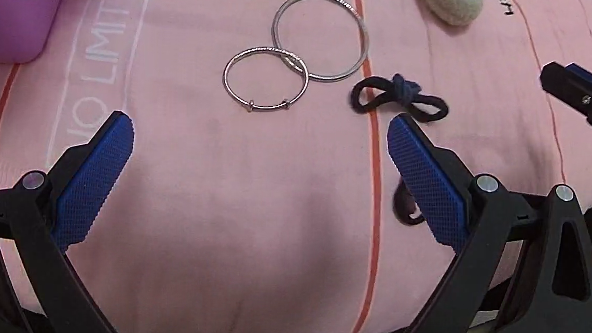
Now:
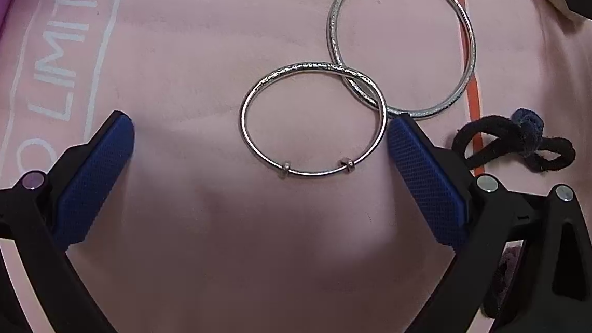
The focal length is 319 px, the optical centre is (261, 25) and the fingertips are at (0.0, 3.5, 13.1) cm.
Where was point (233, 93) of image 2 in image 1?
[218, 64]
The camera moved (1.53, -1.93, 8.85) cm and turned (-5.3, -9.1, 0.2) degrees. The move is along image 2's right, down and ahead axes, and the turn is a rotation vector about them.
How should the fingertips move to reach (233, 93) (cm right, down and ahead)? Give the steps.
Match in image 1: (218, 64)
Lens distortion: small
With the camera's turn undone = (218, 64) rotated by (5.3, 9.1, -0.2) degrees = (269, 34)
Shift in y = 34 - 93 = -59 px
Pixels from centre = 34 - 25 = 9 px
Depth = (focal length · move down - pixels from centre · move ahead) / shift = (319 · (-1.93) - 9 · 8.85) / (-59) = (-615.67 - 79.65) / (-59) = -695.32 / (-59) = 11.8 cm
Right of the camera = (x - centre x) · depth / focal length = (233 - 261) · 11.8 / 319 = -1.0 cm
Down from the camera = (y - centre y) · depth / focal length = (93 - 25) · 11.8 / 319 = 2.5 cm
Offset = (right, down, depth) - fingertips = (-1.0, 2.5, 11.8) - (0.0, 3.5, 13.1) = (-1.0, -1.0, -1.3) cm
If I closed now, would that point be between the fingertips? maybe
